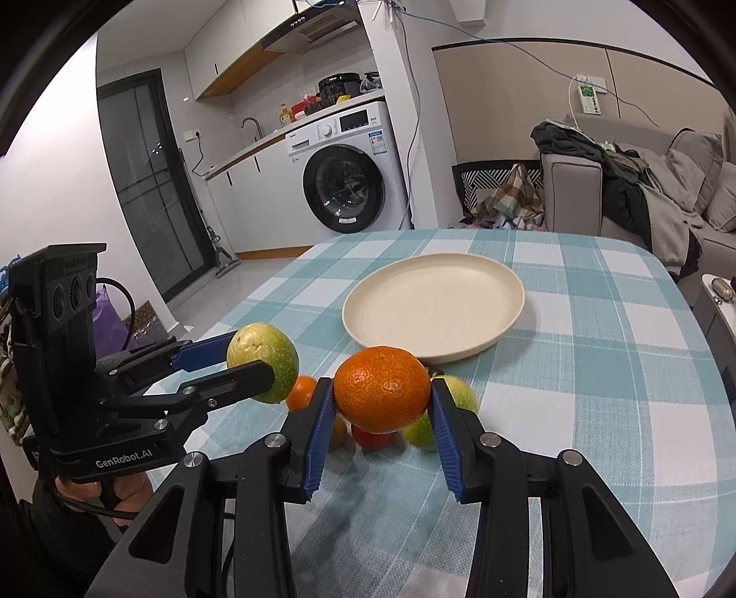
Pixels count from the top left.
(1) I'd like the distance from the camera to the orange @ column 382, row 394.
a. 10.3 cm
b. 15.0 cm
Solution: a.
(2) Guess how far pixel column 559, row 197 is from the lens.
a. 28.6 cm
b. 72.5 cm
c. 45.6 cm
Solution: b.
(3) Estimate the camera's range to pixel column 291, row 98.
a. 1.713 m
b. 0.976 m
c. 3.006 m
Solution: a.
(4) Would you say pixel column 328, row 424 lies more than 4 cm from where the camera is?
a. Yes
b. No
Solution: a.
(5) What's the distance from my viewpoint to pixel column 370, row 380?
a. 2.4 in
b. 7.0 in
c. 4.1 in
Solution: c.
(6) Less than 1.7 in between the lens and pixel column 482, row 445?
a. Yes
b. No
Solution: b.
